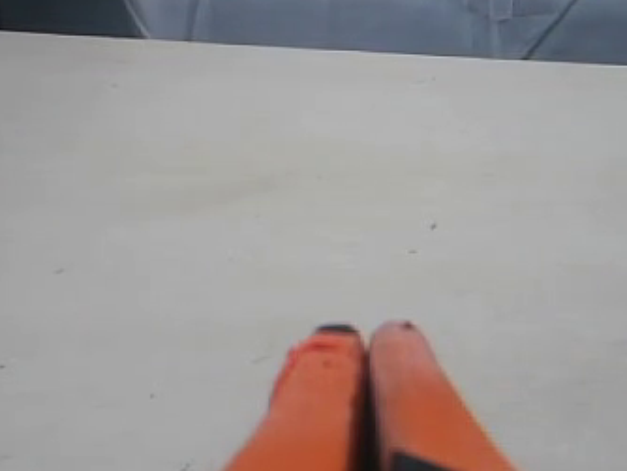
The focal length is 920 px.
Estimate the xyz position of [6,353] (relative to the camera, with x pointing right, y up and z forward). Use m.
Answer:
(-0.129, -0.049, 0.406)

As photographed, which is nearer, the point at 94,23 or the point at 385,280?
the point at 385,280

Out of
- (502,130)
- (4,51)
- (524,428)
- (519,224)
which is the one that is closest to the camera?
(524,428)

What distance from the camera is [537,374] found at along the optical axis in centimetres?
40.8

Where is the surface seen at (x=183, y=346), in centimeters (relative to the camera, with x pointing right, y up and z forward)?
(-5.7, -4.8, 41.4)

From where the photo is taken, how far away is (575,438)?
14.88 inches

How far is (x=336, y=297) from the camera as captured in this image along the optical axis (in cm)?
44.4

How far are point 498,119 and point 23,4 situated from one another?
713 millimetres

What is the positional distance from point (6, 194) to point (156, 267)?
0.107m

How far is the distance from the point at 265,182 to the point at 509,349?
178mm

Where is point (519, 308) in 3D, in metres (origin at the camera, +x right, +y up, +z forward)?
(0.098, -0.035, 0.443)

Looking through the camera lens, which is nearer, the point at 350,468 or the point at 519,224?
the point at 350,468

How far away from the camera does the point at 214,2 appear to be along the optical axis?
30.09 inches

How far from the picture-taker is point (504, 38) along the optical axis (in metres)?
0.787

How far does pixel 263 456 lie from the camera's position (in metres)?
0.086

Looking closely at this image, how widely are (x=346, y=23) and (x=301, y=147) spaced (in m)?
0.257

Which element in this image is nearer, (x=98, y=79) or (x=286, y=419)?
(x=286, y=419)

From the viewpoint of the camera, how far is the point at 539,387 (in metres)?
0.401

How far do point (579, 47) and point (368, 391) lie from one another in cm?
74.6

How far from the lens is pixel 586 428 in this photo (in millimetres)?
383

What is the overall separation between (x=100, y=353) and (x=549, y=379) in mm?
193

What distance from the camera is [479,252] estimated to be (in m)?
0.481

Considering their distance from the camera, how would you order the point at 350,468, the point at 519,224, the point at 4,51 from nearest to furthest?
the point at 350,468 → the point at 519,224 → the point at 4,51
